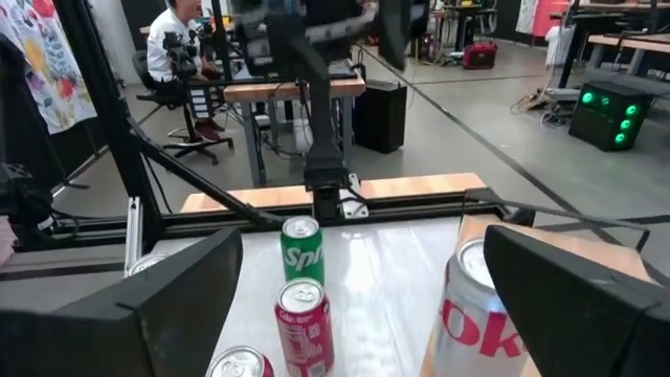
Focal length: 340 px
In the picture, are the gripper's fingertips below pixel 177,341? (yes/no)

No

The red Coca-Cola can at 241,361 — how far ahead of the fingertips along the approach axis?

About 5.8 in

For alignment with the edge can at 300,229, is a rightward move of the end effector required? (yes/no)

No

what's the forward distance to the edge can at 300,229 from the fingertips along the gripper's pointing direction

About 14.0 in

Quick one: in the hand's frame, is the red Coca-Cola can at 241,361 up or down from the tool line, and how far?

8.4 in down

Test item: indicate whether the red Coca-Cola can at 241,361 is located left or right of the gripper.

Left

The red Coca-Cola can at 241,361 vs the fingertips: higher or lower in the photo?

Lower

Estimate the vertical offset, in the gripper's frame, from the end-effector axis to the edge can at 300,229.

7.1 in down

